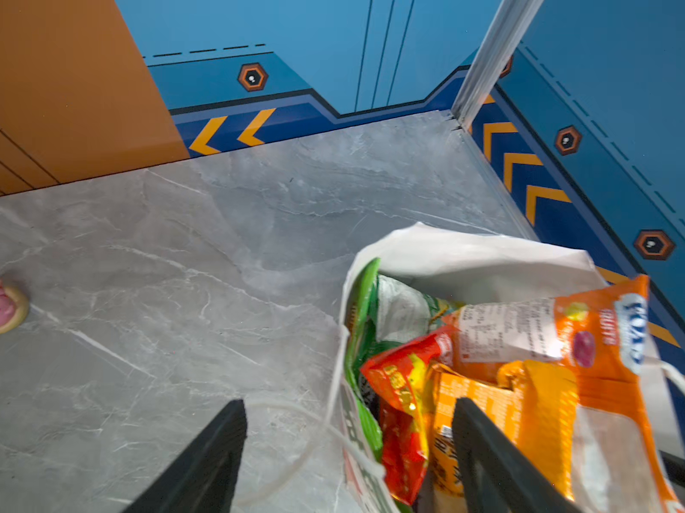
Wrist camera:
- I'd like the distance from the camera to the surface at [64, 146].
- 17.4 in
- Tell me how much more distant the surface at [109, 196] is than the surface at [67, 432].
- 4.9 in
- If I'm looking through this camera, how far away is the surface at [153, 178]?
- 19.2 in
